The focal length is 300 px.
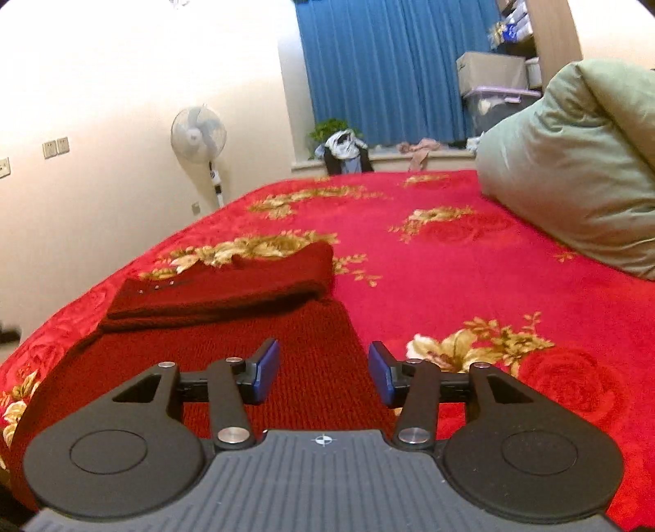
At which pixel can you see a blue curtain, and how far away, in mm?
[385, 70], 2132 mm

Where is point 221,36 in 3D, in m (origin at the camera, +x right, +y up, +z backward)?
(-0.791, 1.839, -1.747)

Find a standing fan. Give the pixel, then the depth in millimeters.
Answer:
(199, 137), 1844 millimeters

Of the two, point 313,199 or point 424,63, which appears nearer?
point 313,199

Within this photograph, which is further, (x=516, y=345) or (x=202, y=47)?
(x=202, y=47)

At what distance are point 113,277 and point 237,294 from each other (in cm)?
55.3

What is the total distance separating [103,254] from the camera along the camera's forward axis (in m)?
1.425

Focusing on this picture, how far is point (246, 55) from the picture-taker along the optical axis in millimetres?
1797

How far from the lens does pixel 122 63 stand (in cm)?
130.0

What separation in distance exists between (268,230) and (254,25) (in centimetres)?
192.5

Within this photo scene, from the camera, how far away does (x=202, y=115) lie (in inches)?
69.88

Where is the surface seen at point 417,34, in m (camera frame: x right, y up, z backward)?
(0.778, 2.001, -1.893)

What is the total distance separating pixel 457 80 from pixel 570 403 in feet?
8.536

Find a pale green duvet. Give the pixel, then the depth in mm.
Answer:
[573,172], 442 mm

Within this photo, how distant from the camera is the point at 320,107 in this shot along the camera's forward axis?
2.446 meters

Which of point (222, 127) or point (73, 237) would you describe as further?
point (222, 127)

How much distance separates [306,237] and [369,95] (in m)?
2.132

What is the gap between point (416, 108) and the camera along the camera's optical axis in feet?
7.247

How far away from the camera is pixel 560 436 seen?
0.149 feet

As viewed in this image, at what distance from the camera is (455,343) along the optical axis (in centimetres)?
33.9
